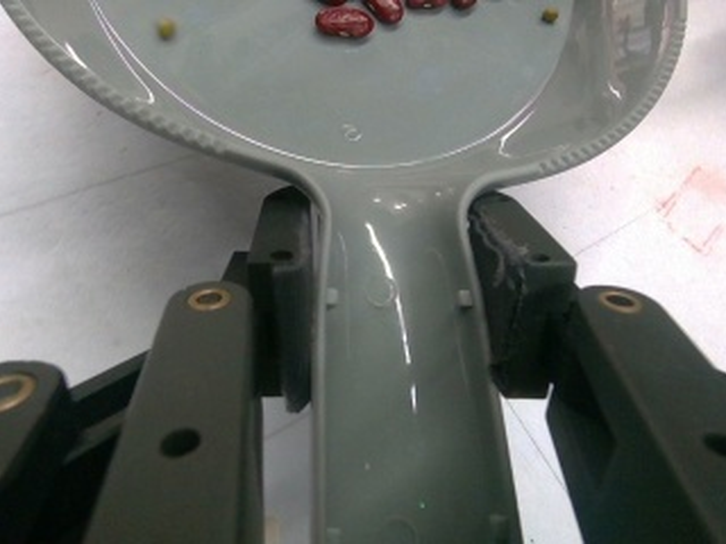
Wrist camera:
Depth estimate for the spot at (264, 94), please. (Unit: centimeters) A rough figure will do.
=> Around 13 centimeters.
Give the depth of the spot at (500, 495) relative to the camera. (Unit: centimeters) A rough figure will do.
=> The camera is 7 centimeters from the spot at (500, 495).
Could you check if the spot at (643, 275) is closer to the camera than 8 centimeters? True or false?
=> False.
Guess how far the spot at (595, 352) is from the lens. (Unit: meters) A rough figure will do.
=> Roughly 0.07 meters.
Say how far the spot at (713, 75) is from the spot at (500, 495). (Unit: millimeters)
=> 282 millimeters or so.
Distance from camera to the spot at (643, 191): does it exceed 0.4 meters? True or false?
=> False.
